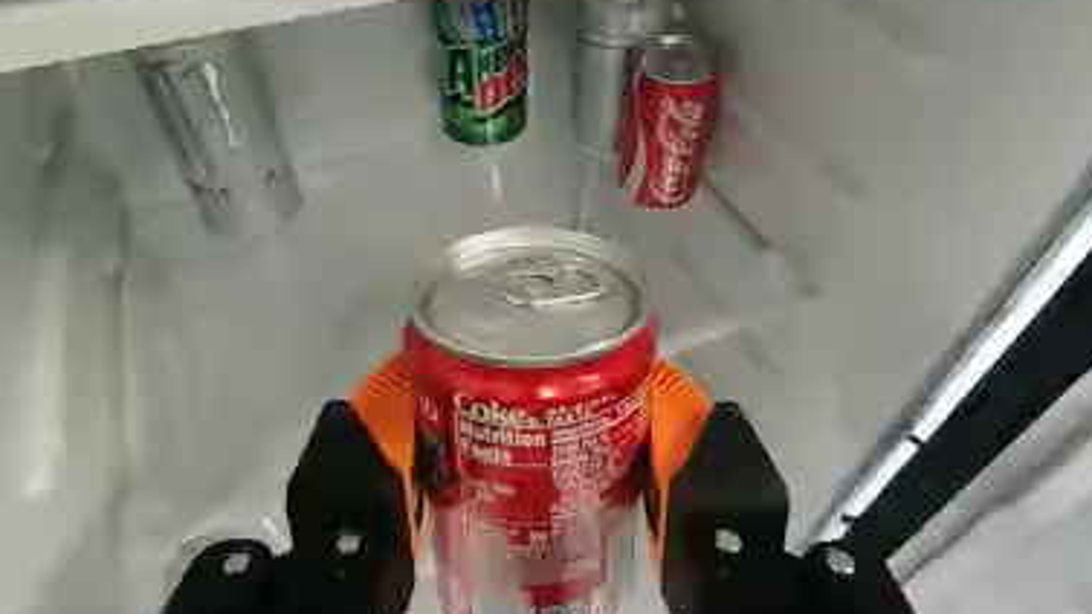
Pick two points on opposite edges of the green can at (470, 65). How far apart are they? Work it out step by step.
Real size: about 6.2 cm
Edge pixels: (438, 65), (528, 65)
Size in the image = 528 - 438 = 90 px
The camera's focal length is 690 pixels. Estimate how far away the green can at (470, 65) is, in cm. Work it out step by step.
Depth = focal length * real size / size in the image = 690 * 6.2 / 90 = 47.5 cm
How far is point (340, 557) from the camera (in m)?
0.12
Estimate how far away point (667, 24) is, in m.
0.43
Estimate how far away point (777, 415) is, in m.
0.50
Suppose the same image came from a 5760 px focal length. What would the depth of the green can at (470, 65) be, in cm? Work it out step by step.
Depth = focal length * real size / size in the image = 5760 * 6.2 / 90 = 396.8 cm
